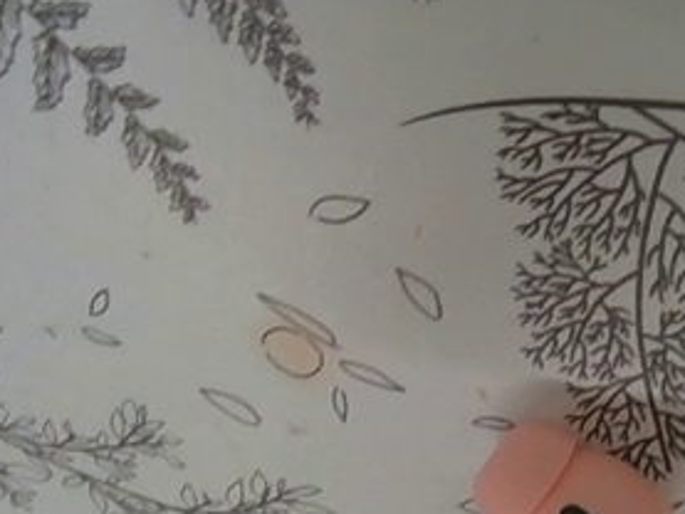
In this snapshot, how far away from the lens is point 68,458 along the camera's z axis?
0.467 feet

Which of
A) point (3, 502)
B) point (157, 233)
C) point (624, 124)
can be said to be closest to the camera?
point (624, 124)

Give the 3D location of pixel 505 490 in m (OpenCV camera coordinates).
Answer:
(0.017, 0.025, 0.102)

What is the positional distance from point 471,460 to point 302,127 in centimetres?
4.4

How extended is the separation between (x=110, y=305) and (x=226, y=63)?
3.8 cm

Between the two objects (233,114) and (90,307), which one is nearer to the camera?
(233,114)

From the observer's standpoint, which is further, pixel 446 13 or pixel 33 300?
pixel 33 300

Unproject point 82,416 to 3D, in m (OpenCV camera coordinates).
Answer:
(-0.034, 0.021, 0.135)

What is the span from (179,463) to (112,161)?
1.78 inches

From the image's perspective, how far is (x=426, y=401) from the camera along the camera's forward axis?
111mm

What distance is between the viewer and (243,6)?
9.2 centimetres

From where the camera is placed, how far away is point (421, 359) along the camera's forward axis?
107 millimetres

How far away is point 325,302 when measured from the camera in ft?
0.35

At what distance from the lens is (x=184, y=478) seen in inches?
5.32

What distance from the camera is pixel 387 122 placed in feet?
0.30

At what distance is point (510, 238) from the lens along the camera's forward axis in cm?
9.5

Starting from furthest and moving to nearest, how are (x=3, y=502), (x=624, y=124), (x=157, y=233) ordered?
(x=3, y=502), (x=157, y=233), (x=624, y=124)

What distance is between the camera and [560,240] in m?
0.09

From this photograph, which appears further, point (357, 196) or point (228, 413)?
point (228, 413)

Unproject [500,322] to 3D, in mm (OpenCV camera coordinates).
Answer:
(17, 7, 101)

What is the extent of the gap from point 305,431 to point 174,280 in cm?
2.4
